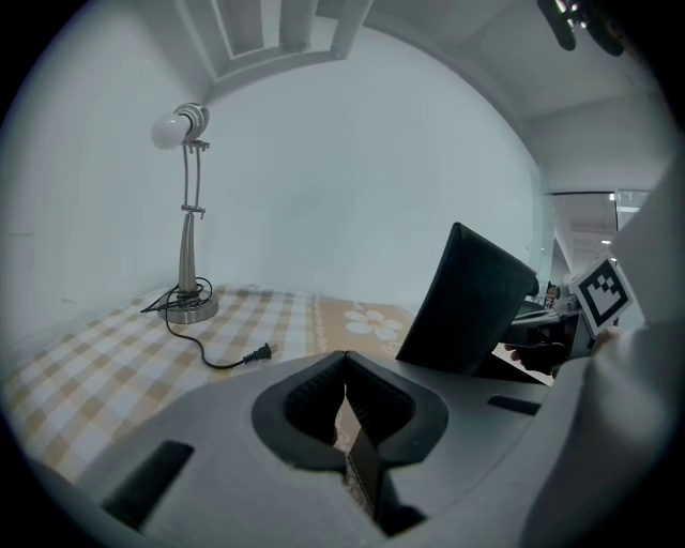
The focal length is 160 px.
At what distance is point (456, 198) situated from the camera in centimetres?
65.3

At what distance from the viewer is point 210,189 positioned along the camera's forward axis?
0.425 m

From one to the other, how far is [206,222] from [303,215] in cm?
34.4

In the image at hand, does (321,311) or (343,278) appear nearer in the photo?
(321,311)

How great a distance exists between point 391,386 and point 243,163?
670 millimetres

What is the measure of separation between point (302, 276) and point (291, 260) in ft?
0.220

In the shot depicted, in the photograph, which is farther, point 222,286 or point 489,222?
point 489,222

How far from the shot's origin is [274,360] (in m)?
0.242

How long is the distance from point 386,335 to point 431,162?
751mm

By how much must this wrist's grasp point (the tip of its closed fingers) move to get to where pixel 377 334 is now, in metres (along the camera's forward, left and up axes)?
(0.276, -0.080, -0.102)

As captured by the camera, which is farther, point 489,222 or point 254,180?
point 489,222

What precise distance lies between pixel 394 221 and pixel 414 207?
0.119m

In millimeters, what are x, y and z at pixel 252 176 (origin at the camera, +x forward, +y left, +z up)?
(453, 302, 326)

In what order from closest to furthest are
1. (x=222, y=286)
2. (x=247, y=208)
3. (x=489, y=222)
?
(x=222, y=286) < (x=247, y=208) < (x=489, y=222)

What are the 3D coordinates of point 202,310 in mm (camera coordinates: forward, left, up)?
(300, 321, -88)

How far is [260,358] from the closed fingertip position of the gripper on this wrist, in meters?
0.206

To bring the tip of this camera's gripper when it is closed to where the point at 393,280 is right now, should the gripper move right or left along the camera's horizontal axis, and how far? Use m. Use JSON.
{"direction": "right", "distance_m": 0.200}

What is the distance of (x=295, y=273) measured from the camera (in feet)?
1.793

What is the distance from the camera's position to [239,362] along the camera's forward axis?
208 millimetres

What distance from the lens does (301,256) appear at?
54.1cm

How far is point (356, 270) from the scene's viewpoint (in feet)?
1.950

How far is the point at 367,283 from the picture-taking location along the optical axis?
61.3cm

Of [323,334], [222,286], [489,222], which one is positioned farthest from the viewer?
[489,222]

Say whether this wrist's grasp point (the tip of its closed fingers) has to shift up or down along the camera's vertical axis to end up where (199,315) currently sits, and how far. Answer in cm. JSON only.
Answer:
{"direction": "down", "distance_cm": 4.2}

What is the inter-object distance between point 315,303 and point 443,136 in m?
0.990

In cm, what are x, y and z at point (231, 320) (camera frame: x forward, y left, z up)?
(32.7, 25.8, -11.2)

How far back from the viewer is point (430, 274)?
68.1cm
